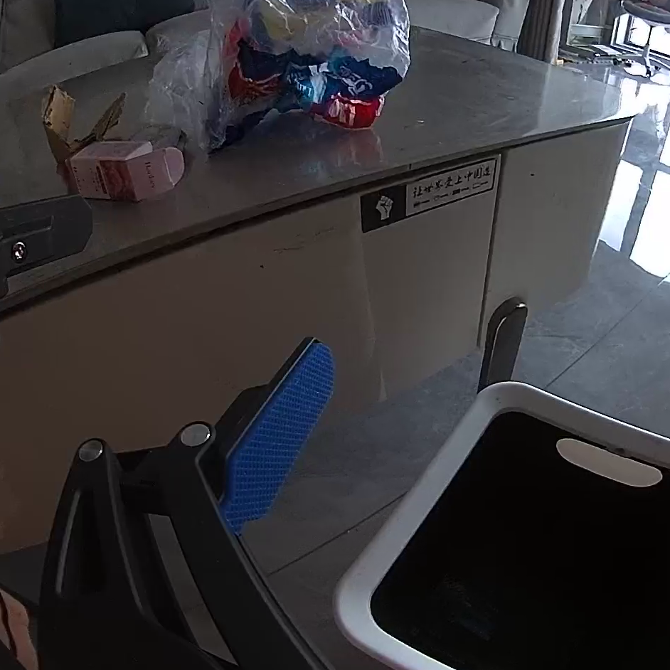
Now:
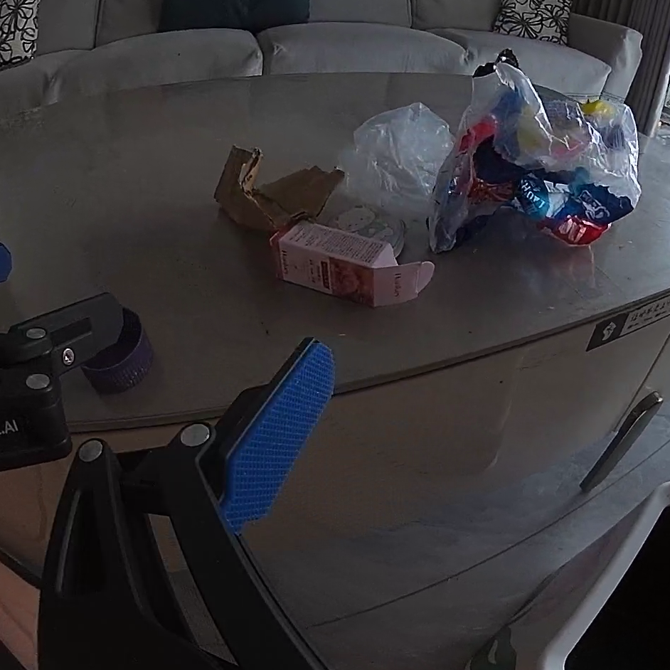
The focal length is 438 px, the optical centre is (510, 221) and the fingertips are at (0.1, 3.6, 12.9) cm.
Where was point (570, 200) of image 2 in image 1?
[330, 79]
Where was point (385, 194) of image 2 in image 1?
[178, 115]
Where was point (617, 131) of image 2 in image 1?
[382, 9]
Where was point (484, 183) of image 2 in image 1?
[252, 81]
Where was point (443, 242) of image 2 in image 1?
[212, 141]
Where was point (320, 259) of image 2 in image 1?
[95, 164]
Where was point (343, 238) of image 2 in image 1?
[117, 146]
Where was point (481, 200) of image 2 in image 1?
[252, 99]
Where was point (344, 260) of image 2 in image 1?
[108, 160]
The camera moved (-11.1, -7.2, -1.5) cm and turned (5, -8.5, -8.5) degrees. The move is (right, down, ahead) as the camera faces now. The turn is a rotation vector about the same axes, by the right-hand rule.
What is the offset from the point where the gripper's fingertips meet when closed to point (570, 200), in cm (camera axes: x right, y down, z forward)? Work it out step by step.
Match in image 1: (330, 79)
Lens distortion: too large to triangulate
Depth by eye ≈ 31.1 cm
Right of the camera = (x − centre x) × depth ÷ focal length = (570 − 510) × 31.1 ÷ 438 = 4.3 cm
Down from the camera = (y − centre y) × depth ÷ focal length = (200 − 221) × 31.1 ÷ 438 = -1.5 cm
Offset = (right, down, depth) − fingertips = (4.3, -1.5, 31.1) − (0.1, 3.6, 12.9) = (4.2, -5.1, 18.2) cm
Is that point where the fingertips would close? no
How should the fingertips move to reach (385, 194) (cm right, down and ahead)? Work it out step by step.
Match in image 1: (178, 115)
Lens distortion: too large to triangulate
Depth by eye ≈ 31.4 cm
Right of the camera ≈ -9.3 cm
Down from the camera ≈ -2.0 cm
Offset = (right, down, depth) − fingertips = (-9.3, -2.0, 31.4) − (0.1, 3.6, 12.9) = (-9.4, -5.6, 18.5) cm
Is that point where the fingertips would close? no
